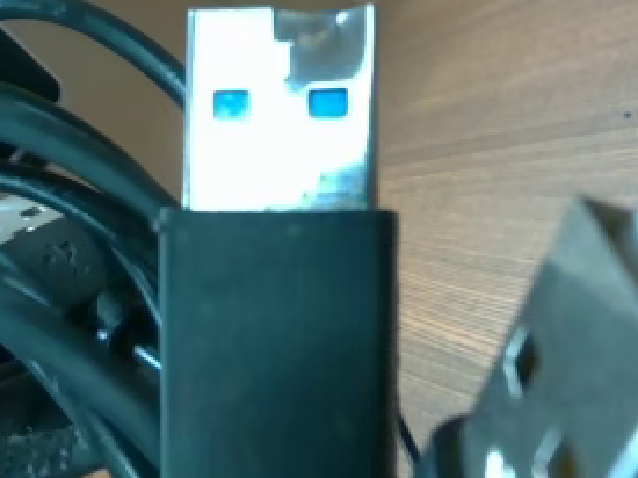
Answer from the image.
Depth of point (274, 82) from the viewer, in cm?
8.7
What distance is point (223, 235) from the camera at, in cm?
8.4
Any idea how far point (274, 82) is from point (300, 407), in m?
0.037
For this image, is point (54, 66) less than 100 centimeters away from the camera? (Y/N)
Y.
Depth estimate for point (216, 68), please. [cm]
8.7
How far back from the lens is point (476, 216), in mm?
462
